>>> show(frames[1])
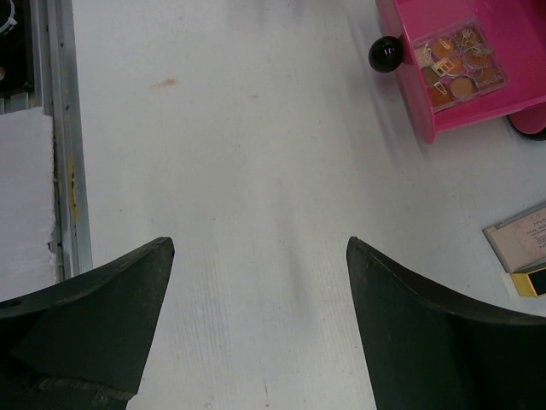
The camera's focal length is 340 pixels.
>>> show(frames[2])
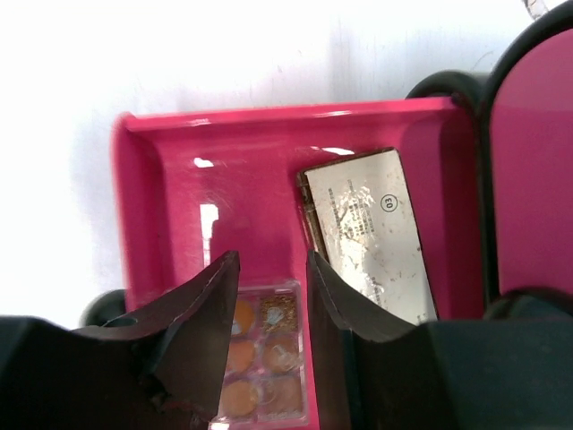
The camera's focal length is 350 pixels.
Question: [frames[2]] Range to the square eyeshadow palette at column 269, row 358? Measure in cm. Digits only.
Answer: 17.2

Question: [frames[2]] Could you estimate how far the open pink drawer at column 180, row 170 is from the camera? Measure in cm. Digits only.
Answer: 16.7

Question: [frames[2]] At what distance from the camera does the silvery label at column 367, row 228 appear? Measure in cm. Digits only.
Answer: 16.9

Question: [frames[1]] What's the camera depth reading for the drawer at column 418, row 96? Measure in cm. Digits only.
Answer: 28.4

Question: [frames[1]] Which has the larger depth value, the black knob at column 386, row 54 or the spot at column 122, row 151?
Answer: spot at column 122, row 151

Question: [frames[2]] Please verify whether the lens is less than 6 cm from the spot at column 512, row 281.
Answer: no

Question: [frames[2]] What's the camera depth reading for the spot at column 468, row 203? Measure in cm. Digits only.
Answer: 16.0

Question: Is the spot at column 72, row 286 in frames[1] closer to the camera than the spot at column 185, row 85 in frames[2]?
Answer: yes

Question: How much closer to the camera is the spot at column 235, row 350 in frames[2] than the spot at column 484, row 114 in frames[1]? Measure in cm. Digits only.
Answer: 9.6

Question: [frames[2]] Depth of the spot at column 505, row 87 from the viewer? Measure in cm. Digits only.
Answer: 12.3

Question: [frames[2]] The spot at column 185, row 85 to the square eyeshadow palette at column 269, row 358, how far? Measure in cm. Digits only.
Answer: 16.9

